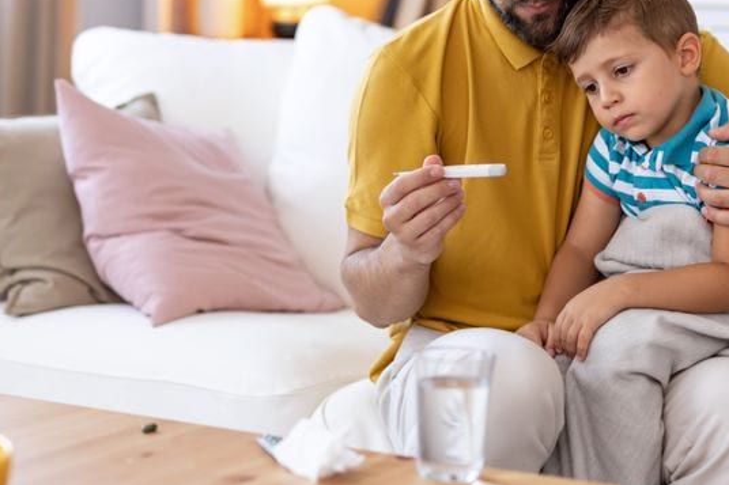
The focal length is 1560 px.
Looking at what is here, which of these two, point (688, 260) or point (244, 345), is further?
point (244, 345)

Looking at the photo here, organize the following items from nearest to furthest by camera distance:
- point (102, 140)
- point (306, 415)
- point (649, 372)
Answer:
point (649, 372) < point (306, 415) < point (102, 140)

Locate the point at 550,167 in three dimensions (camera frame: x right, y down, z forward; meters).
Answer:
(0.22, -0.09, 1.82)

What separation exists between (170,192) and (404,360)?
80 cm

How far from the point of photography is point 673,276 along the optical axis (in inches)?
66.0

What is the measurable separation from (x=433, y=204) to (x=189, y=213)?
3.21ft

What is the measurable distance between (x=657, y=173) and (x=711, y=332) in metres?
0.20

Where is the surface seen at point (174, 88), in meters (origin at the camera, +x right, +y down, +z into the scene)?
(-0.34, -0.27, 2.77)

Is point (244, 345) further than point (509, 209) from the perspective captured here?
Yes

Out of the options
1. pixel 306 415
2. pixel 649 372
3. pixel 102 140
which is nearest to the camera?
pixel 649 372

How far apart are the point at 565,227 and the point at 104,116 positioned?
0.97 m

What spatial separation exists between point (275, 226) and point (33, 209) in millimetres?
401

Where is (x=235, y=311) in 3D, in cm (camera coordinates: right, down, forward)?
(-20, 11, 240)

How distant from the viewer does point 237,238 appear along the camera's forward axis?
2.48 m

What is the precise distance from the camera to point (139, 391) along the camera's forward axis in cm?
218

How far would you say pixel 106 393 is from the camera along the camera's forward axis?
87.0 inches

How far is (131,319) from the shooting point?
2323mm

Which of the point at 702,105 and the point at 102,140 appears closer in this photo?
the point at 702,105

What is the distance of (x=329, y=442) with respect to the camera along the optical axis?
130cm

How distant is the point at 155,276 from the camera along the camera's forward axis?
236cm

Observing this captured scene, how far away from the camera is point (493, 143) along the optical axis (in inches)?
71.6

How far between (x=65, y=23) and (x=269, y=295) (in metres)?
1.64

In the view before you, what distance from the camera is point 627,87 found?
1687 millimetres
